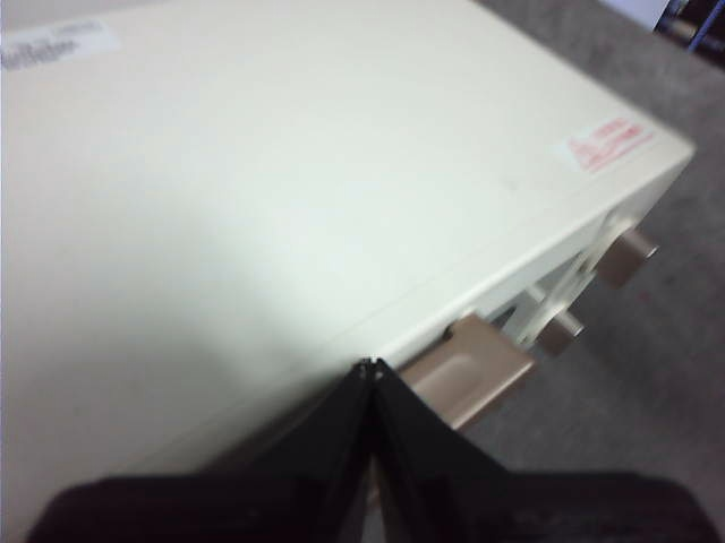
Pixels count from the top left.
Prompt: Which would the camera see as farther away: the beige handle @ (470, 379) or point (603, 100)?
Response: point (603, 100)

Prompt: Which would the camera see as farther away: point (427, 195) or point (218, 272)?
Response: point (427, 195)

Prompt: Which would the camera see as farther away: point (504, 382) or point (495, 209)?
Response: point (495, 209)

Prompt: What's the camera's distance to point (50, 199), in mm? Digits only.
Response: 168

